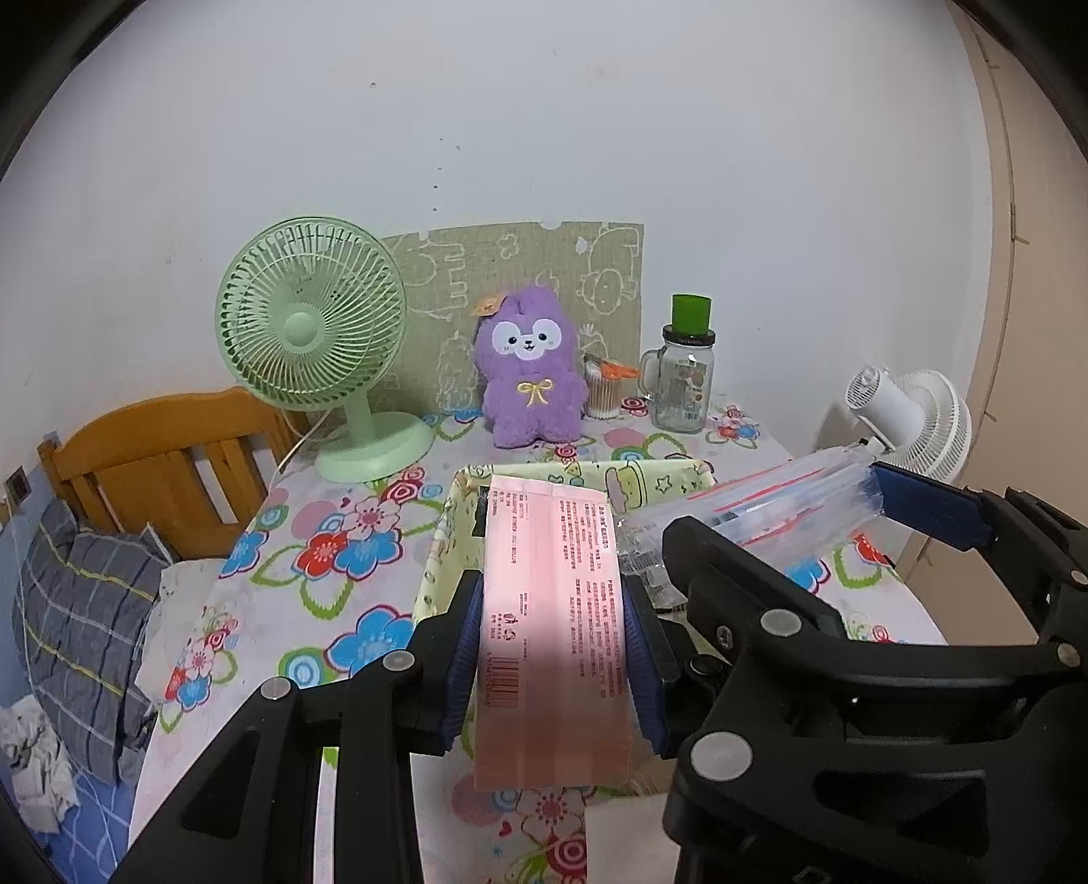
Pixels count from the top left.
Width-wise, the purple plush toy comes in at 11.9 centimeters.
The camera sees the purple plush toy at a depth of 51.3 centimeters.
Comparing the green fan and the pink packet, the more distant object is the green fan.
